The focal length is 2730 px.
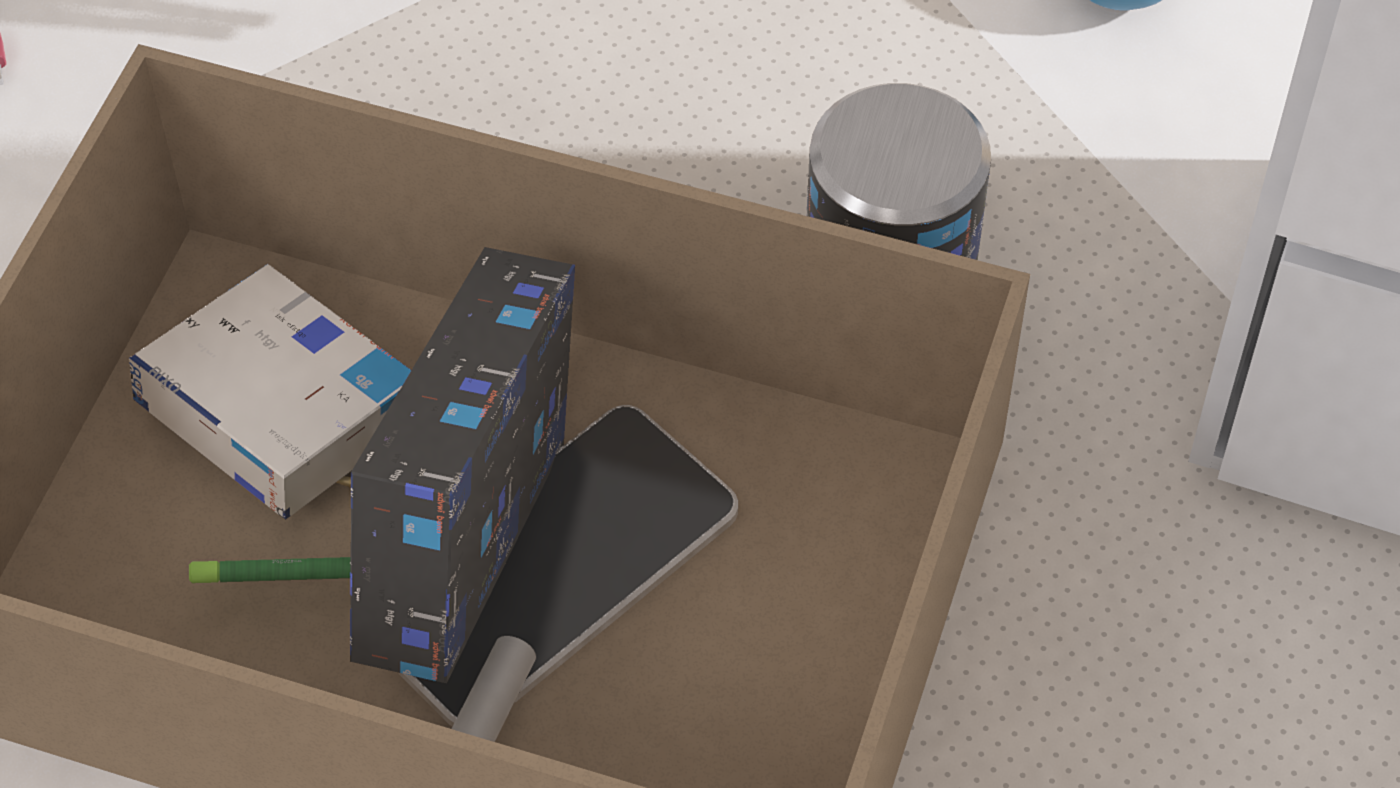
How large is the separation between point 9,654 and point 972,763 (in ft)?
1.22

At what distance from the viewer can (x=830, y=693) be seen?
109.1 centimetres

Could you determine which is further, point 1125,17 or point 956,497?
point 1125,17

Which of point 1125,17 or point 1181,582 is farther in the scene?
point 1125,17

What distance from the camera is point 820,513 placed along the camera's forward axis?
3.734 feet

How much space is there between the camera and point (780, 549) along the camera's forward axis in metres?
1.13

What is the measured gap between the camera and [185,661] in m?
0.97

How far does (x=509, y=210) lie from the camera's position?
113.0 cm

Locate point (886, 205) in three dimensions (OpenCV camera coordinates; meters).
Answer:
(0.075, -0.075, 1.093)

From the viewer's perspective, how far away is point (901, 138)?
3.650ft

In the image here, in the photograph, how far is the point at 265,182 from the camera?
1172mm

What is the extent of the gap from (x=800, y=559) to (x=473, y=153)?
21.3 centimetres

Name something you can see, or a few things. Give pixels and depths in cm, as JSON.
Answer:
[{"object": "box", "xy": [269, 388], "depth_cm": 112.9}, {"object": "cylinder", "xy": [496, 688], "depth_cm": 106.1}]

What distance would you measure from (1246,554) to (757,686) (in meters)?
0.21

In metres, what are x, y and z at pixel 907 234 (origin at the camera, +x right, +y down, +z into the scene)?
(0.083, -0.064, 1.099)

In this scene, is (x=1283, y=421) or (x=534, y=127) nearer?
(x=1283, y=421)

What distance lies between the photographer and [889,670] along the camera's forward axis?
37.98 inches

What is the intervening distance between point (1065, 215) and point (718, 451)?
20.2cm
